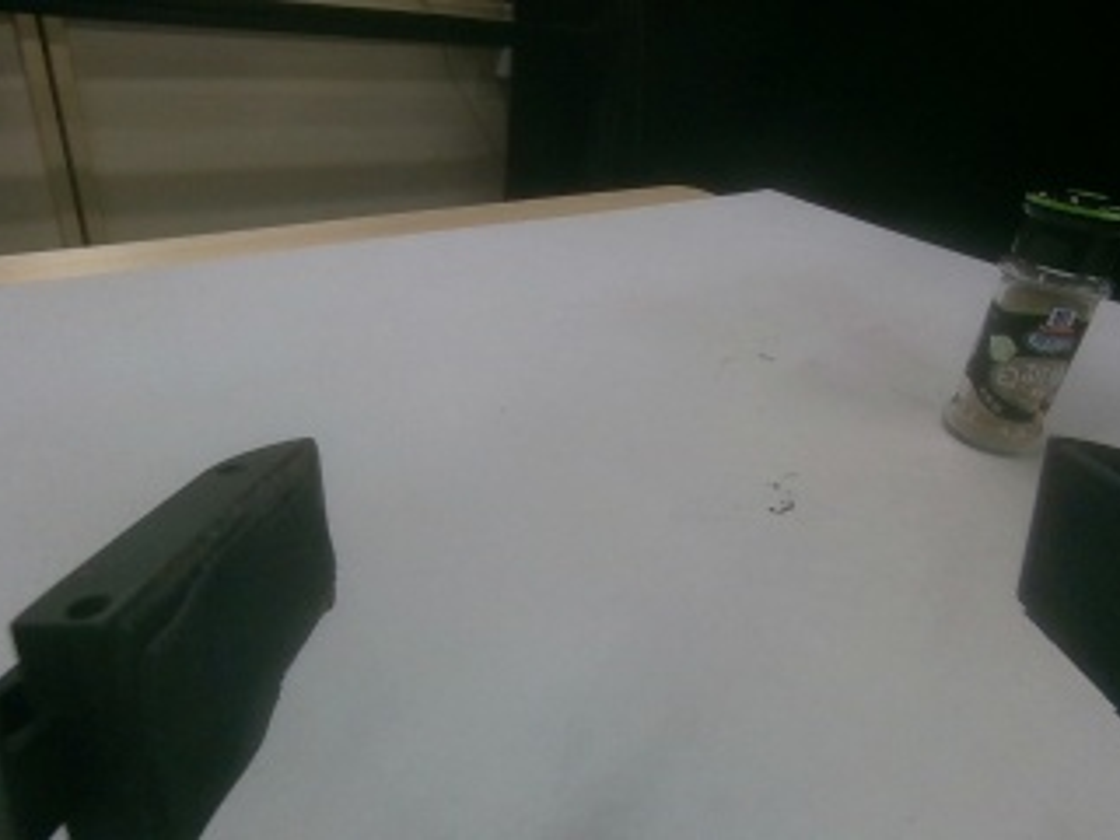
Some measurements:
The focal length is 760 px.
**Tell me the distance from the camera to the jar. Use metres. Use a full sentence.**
The z-distance from the camera to the jar is 0.307 m.

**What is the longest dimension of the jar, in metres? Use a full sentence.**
End to end, the jar spans about 0.111 m.

